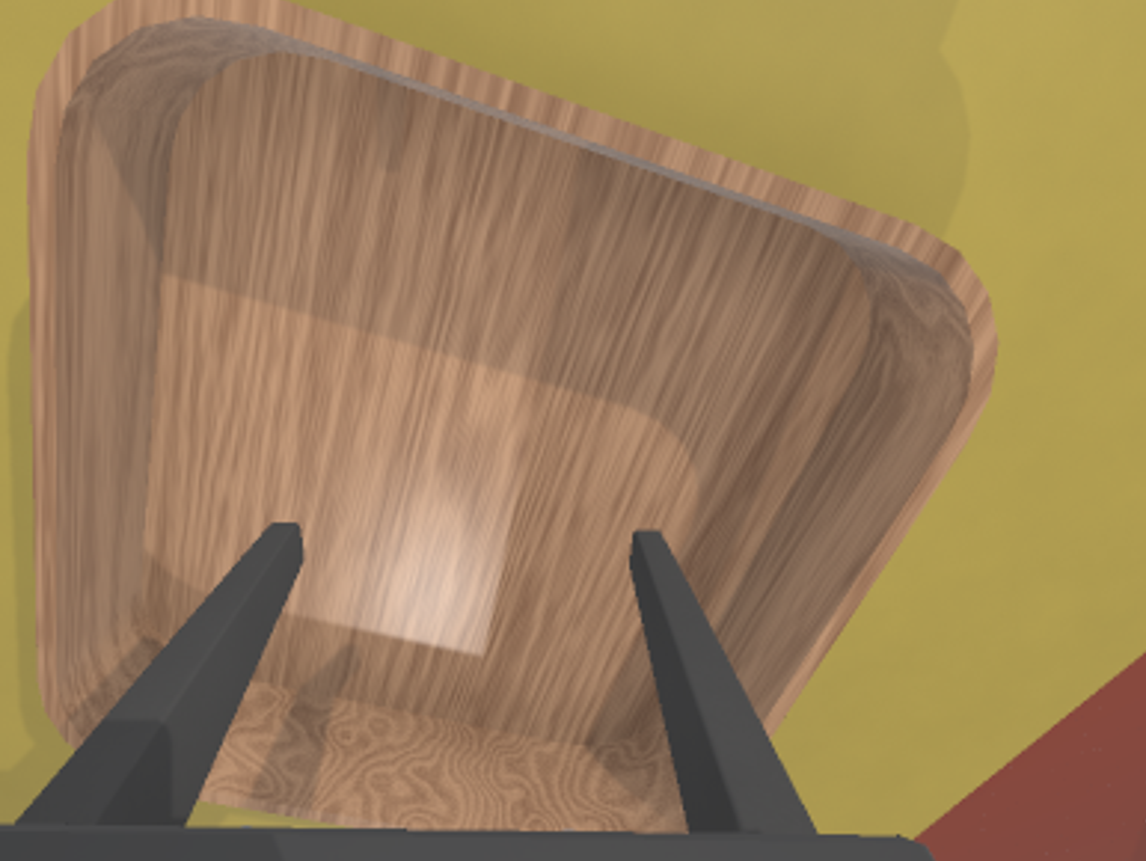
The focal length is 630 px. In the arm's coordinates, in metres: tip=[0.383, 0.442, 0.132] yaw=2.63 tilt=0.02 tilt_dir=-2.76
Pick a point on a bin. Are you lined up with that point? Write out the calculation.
Bin: at (452, 408)
Where the gripper would land: (482, 402)
Offset right in the image ≈ -0.011 m
Offset up in the image ≈ -0.003 m
Image right, in the arm's axes = (cos(yaw), sin(yaw)) = (cos(2.63), sin(2.63)) = (-0.872, 0.490)
Image up, in the arm's axes = (-sin(yaw), cos(yaw)) = (-0.490, -0.872)
Move = offset right × image right + offset up × image up = -0.011 × (-0.872, 0.490) + (-0.003) × (-0.490, -0.872) = (0.011, -0.003) m
Target = tip + move = (0.383, 0.442) + (0.011, -0.003) = (0.394, 0.439) m
Length of the move = √(0.011² + (-0.003)²) = 0.011 m
Lined up (within 0.02 m)? 0.011 < 0.02, so yes
